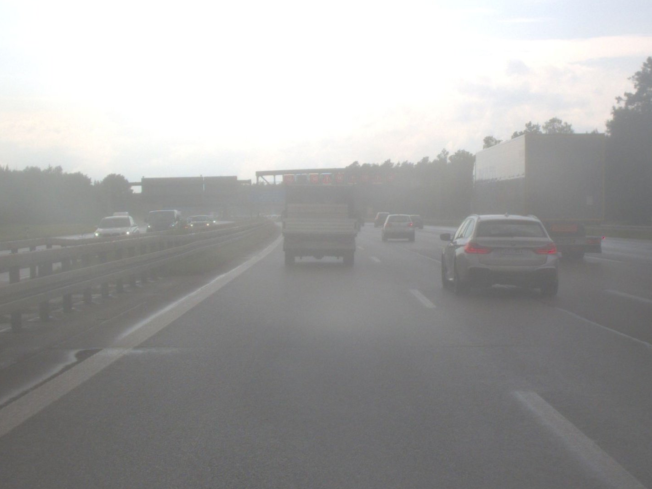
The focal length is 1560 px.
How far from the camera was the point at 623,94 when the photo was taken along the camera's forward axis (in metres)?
47.8

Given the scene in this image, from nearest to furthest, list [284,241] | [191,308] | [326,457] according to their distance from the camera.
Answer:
[326,457], [191,308], [284,241]

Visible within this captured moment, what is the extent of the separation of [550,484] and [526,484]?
145mm

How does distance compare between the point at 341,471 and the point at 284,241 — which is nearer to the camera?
the point at 341,471

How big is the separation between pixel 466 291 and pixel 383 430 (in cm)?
1544

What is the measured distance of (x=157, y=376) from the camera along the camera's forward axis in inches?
561

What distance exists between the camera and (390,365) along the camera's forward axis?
15305mm

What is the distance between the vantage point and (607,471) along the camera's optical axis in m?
9.44

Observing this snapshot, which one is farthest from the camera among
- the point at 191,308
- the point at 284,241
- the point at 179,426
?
the point at 284,241

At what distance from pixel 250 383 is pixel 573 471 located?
5.20 metres

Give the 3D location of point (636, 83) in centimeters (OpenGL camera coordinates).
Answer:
(951, 491, -4768)

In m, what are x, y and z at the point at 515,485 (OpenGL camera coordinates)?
(1.06, -1.34, -8.70)

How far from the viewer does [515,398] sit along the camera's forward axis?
1265 cm

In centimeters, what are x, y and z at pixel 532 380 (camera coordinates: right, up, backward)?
(188, -123, -1415)

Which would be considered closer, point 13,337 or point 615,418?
point 615,418

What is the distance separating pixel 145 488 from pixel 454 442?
8.17 feet

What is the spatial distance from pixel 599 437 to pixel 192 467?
9.27 ft

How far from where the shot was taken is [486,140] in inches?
1894

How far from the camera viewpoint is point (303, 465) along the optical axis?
31.1 feet

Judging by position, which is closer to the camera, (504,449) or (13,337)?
(504,449)

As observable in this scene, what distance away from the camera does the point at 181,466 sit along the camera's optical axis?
940cm

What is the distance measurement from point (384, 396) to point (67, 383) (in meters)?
3.00

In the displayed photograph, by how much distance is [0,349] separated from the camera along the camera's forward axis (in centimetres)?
1738
